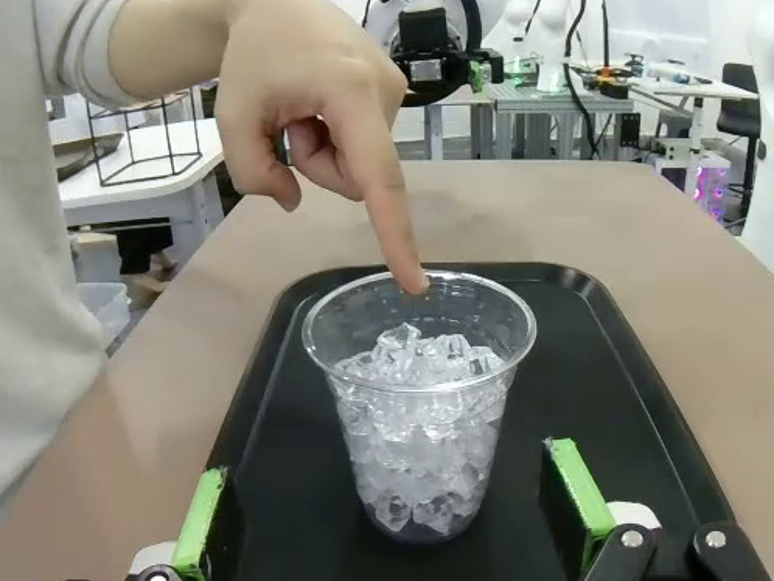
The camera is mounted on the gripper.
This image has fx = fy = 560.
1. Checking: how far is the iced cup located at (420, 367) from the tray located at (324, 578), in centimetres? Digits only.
10.6
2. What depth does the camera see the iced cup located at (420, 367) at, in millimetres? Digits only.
239
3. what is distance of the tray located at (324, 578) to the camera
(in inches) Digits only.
9.1
